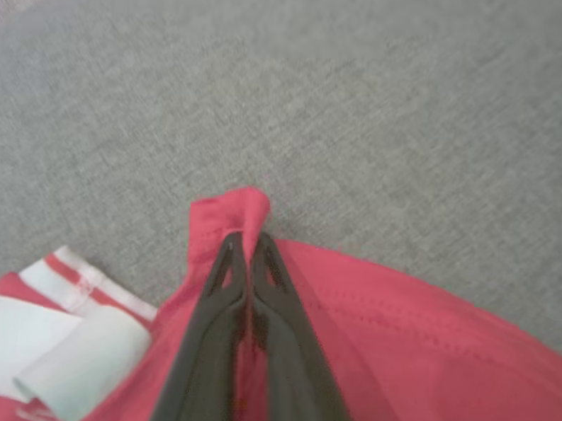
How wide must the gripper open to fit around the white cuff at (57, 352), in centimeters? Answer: Around 2.1 cm.
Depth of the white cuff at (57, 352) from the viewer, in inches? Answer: Around 3.9 in.
